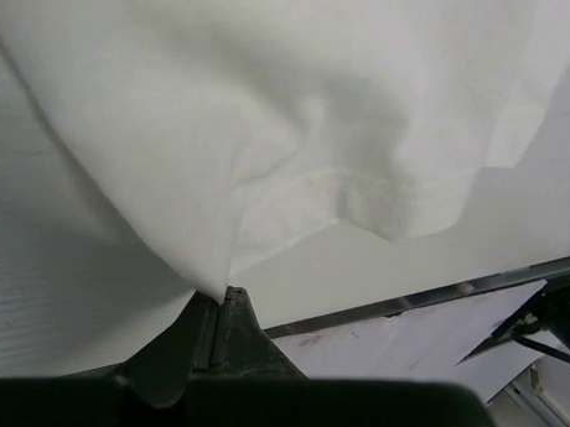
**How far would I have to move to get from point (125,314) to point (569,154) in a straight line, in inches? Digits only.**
9.3

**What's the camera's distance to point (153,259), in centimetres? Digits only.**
14.1

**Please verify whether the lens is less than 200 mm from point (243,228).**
yep

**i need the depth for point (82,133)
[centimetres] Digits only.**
10.1

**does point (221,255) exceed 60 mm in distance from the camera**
yep

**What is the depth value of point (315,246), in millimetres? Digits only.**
188

